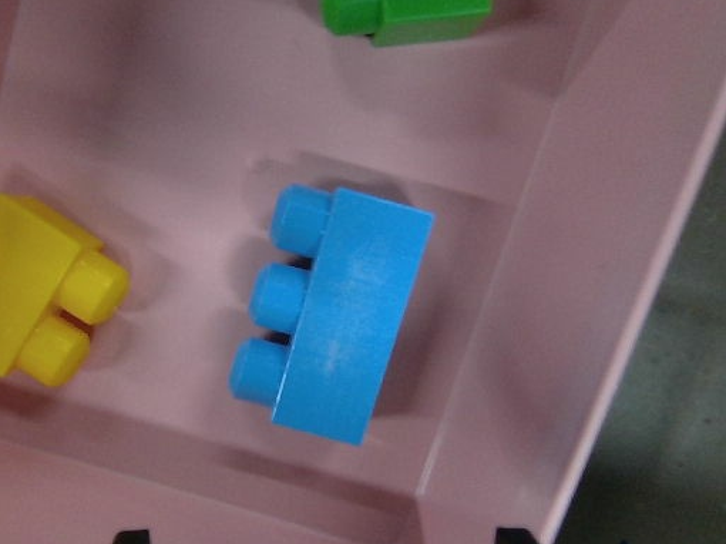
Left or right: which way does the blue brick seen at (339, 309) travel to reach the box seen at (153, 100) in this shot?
left
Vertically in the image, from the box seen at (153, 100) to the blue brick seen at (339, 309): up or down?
down
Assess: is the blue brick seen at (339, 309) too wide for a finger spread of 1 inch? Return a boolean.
true
